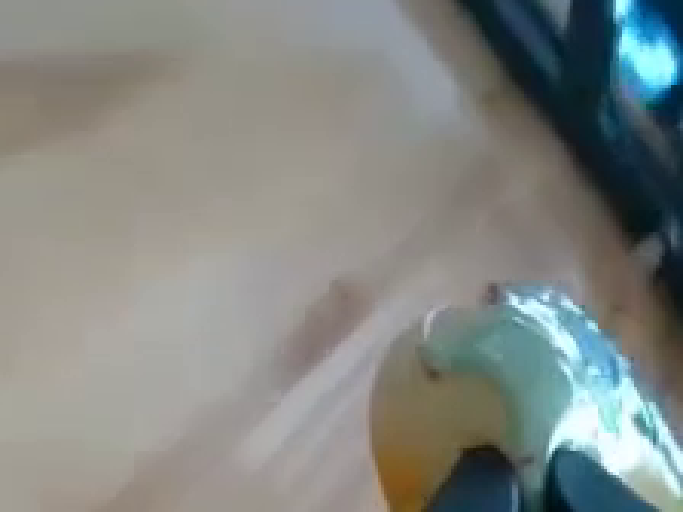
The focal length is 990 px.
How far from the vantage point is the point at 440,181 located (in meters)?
0.439

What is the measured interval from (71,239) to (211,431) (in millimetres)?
64

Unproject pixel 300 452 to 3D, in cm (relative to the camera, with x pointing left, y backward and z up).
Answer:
(1.1, -28.5, -5.7)

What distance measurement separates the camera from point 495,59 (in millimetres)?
564

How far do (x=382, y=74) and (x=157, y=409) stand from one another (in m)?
0.241

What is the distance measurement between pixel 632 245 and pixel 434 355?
469mm

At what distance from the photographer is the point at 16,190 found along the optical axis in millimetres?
270

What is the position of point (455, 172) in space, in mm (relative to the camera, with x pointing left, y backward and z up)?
(-53, -454, 38)

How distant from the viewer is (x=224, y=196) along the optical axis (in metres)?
0.329

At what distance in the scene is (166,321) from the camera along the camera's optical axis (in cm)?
28.0

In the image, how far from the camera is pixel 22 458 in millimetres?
227

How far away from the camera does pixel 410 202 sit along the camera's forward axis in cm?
40.9

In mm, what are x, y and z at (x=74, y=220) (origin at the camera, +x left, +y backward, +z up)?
(72, -278, 9)

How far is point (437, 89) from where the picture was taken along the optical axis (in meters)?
0.489

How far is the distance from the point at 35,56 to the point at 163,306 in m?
0.085

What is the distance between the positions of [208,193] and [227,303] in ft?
0.138

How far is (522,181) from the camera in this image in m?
0.500
